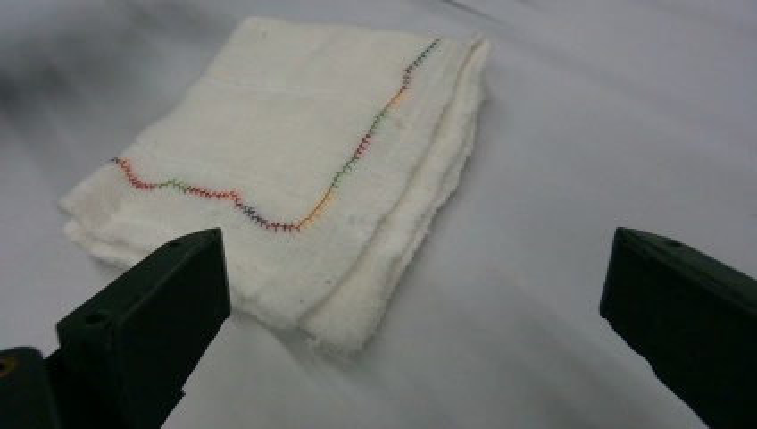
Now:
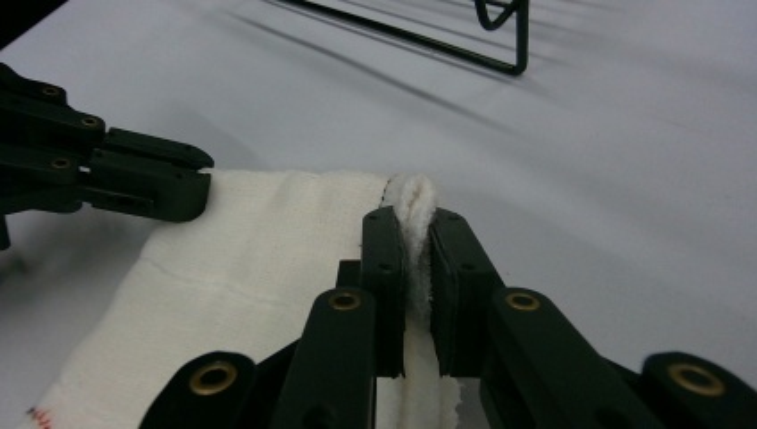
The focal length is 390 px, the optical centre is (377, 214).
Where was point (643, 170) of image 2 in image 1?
[591, 50]
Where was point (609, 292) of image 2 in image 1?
[560, 113]
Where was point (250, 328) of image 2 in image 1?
[304, 111]
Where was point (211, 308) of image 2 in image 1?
[270, 101]
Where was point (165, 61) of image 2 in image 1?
out of view
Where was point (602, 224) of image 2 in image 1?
[560, 78]
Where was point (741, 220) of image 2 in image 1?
[647, 79]
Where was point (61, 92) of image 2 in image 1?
moved
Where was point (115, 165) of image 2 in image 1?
moved
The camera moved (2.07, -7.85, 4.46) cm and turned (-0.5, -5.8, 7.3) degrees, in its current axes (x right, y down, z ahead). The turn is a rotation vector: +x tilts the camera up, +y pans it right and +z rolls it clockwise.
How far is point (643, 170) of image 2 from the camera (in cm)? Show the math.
In image 1: (591, 50)
Lens distortion: small
With the camera's turn undone = (591, 50) rotated by (0.5, 5.8, -7.3) degrees = (621, 6)
Shift in y = 6 − 170 = -164 px
Pixels from centre = 6 − 214 = -208 px
Depth = (focal length × move down − pixels from centre × move ahead) / shift = (390 × (-7.85) − (-208) × 4.46) / (-164) = (-3061.5 − (-927.68)) / (-164) = -2133.82 / (-164) = 13.0 cm
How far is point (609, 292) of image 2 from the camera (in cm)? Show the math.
In image 1: (560, 113)
Lens distortion: small
With the camera's turn undone = (560, 113) rotated by (0.5, 5.8, -7.3) degrees = (595, 78)
Shift in y = 78 − 292 = -214 px
Pixels from centre = 78 − 214 = -136 px
Depth = (focal length × move down − pixels from centre × move ahead) / shift = (390 × (-7.85) − (-136) × 4.46) / (-214) = (-3061.5 − (-606.56)) / (-214) = -2454.94 / (-214) = 11.5 cm
